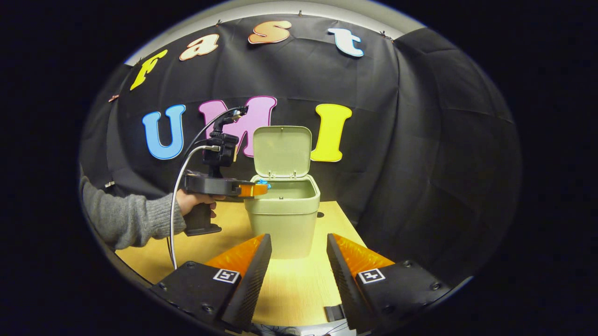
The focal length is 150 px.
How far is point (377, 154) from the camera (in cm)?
68.1
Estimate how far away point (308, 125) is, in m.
0.592
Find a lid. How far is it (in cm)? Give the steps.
Pixel: (281, 141)
Edge pixels: (253, 151), (310, 151)
Size in the image = 310 - 253 = 57 px
Actual size: about 18.8 cm
Distance = focal length * actual size / size in the image = 150 * 18.8 / 57 = 49.5 cm
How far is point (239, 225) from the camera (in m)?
0.603
